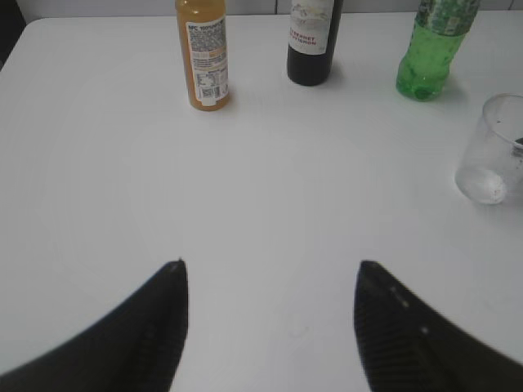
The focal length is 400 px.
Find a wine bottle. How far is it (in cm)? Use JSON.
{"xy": [315, 18], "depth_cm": 46.1}
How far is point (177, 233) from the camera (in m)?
0.39
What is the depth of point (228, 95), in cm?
52.7
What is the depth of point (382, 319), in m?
0.10
